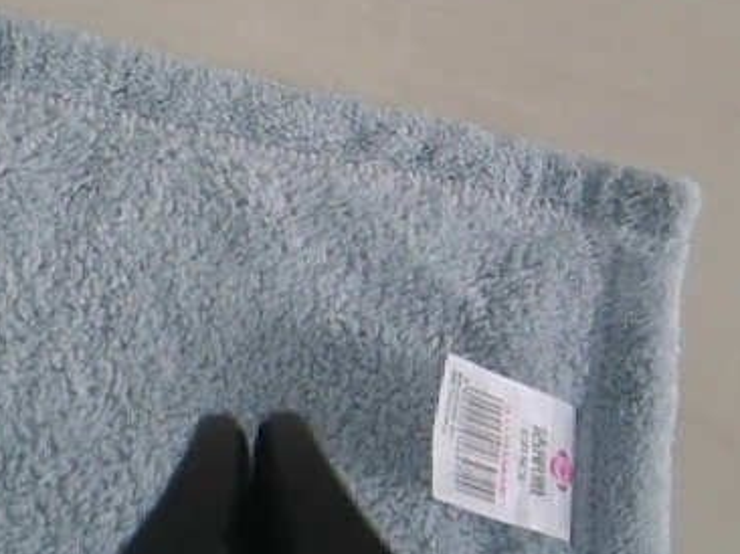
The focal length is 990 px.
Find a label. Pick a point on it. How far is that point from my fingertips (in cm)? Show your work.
Where the fingertips would meet: at (255, 484), depth ≈ 12.0 cm
Label: at (506, 447), depth ≈ 21.8 cm
Forward = object depth - fingertip depth = 21.8 - 12.0 = 9.8 cm
Right of the fingertips ≈ 5.4 cm
Down from the fingertips ≈ 1.8 cm
Straight-line distance = sqrt(forward^2 + right^2 + down^2) = sqrt(9.8^2 + 5.4^2 + 1.8^2) = 11.3 cm
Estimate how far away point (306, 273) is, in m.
0.233
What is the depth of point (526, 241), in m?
0.244
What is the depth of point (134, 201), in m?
0.233
